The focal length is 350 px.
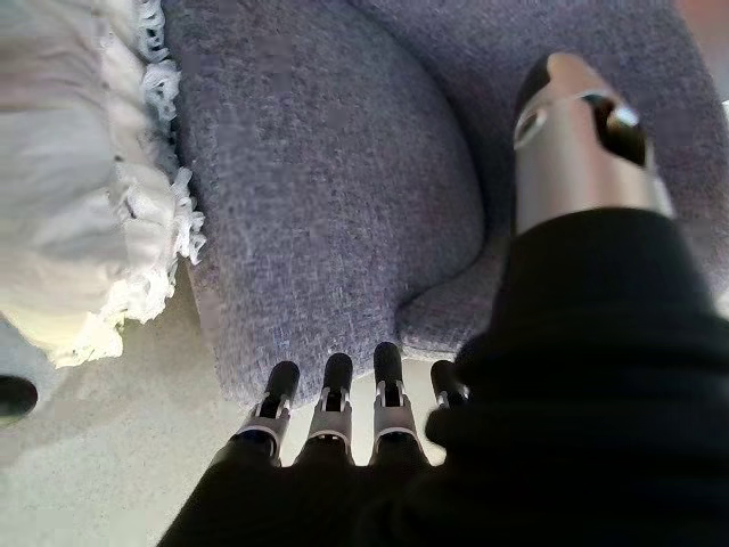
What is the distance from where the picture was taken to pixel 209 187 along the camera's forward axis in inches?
13.46

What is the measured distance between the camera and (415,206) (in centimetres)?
51.5

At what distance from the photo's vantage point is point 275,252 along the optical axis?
0.34 meters

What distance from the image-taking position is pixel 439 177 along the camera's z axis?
0.60 m

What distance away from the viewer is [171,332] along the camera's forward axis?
0.61 meters

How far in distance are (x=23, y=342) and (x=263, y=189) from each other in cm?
44.0

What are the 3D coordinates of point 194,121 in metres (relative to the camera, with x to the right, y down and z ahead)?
(-0.165, -0.156, 0.345)

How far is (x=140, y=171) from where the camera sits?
0.29 meters

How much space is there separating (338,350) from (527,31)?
2.139 ft

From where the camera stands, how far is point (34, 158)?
0.27m

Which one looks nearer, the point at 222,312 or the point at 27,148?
the point at 27,148

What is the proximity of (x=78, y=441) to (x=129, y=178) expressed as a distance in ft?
1.45

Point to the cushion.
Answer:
(79, 184)

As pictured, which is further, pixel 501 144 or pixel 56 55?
pixel 501 144

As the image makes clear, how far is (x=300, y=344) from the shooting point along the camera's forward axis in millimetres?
338

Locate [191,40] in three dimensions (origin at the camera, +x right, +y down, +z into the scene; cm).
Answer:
(-16.4, -23.2, 33.9)

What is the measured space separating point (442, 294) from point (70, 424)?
0.56 m
